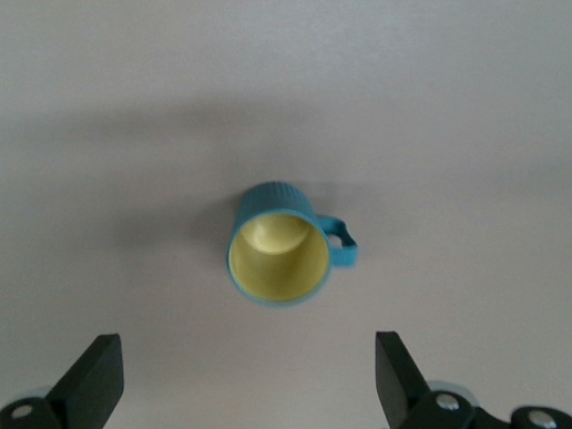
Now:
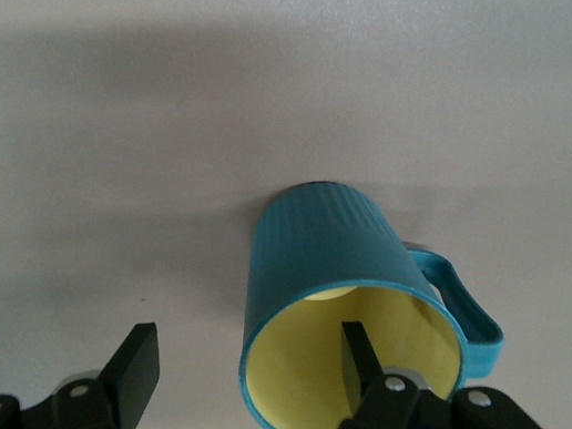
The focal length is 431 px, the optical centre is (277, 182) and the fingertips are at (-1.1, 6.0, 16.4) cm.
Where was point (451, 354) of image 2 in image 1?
[326, 249]
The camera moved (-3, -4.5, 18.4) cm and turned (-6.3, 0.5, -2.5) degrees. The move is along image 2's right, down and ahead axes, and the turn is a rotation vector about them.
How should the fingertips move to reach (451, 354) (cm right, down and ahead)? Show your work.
In image 1: (326, 249)
Lens distortion: small
With the camera's turn undone = (326, 249) rotated by (6.3, -0.5, 2.5) degrees = (320, 203)
Parallax in y = 203 - 354 = -151 px
Pixels from centre = 203 - 182 = 21 px
Depth = (focal length * move down - pixels from centre * move ahead) / parallax = (431 * (-4.5) - 21 * 18.4) / (-151) = (-1939.5 - 386.4) / (-151) = -2325.9 / (-151) = 15.4 cm
Right of the camera = (x - centre x) * depth / focal length = (451 - 277) * 15.4 / 431 = 6.2 cm
Down from the camera = (y - centre y) * depth / focal length = (354 - 182) * 15.4 / 431 = 6.1 cm
From the fingertips = (right, down, depth) - fingertips = (6.2, 6.1, 15.4) - (-1.1, 6.0, 16.4) = (7.3, 0.1, -1.0) cm
Between the fingers? no
